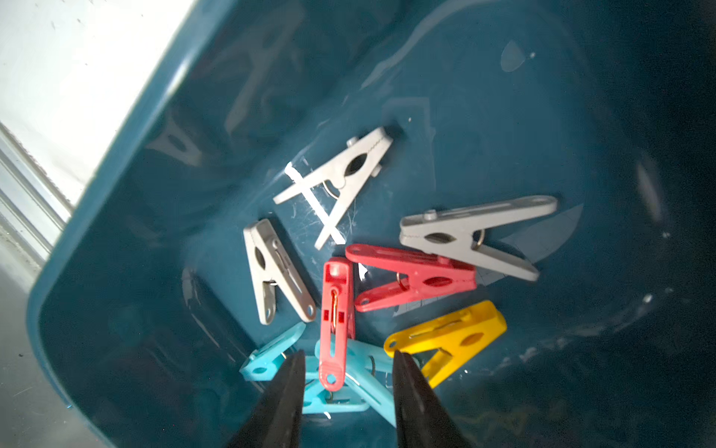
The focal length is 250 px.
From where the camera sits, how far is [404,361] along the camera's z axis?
3.46 inches

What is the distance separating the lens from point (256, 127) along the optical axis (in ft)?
0.29

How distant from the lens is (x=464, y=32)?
87 mm

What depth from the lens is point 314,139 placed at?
111mm

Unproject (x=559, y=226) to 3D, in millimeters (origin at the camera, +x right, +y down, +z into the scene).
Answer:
(85, 1, 101)

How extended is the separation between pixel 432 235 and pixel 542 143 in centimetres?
5.1

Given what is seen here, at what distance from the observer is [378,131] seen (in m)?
0.10

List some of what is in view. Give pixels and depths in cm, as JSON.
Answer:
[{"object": "red clothespin", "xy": [334, 325], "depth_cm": 12.0}, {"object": "storage box", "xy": [116, 195], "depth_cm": 7.2}]

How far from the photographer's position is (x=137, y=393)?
0.12 metres

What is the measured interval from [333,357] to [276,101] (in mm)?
105

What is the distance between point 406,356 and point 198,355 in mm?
128

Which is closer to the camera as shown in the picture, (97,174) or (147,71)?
(97,174)

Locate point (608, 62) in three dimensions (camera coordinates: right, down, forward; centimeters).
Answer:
(8.4, -4.9, 8.1)

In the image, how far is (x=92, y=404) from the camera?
11.1cm

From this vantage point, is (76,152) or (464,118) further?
(76,152)

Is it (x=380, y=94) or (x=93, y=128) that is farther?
(x=93, y=128)

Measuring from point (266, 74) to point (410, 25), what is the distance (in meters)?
0.06

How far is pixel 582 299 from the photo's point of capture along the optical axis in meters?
0.11
